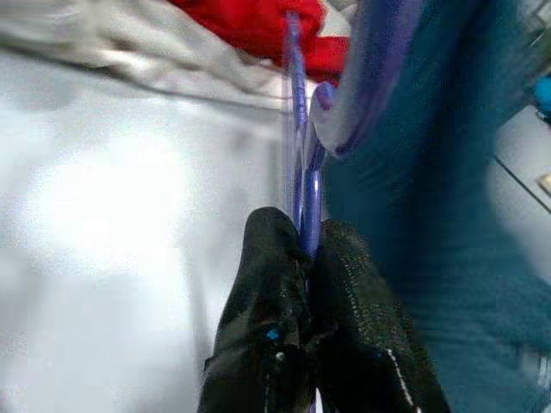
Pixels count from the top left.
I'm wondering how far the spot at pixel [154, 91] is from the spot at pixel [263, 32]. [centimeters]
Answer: Somewhere around 11.6cm.
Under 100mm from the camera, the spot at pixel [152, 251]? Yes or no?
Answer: No
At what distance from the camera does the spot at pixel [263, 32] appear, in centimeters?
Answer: 32.4cm, roughly.
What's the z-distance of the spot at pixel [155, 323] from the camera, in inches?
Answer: Its depth is about 7.4in.
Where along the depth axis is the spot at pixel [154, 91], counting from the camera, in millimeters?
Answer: 293mm from the camera.
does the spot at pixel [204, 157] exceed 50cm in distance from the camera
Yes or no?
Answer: No
